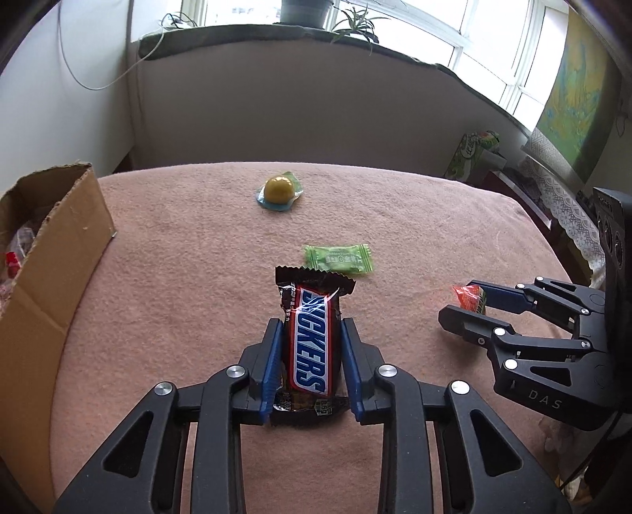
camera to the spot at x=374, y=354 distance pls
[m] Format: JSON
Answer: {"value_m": 0.089}
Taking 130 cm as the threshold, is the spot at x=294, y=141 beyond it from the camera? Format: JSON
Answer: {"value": false}
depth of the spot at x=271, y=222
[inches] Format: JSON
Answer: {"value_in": 7.3}
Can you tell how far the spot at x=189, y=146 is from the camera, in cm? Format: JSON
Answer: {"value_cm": 57.1}
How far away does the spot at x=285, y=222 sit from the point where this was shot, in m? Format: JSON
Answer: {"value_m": 0.188}
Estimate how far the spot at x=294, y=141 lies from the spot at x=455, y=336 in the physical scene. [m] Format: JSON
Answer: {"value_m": 0.653}
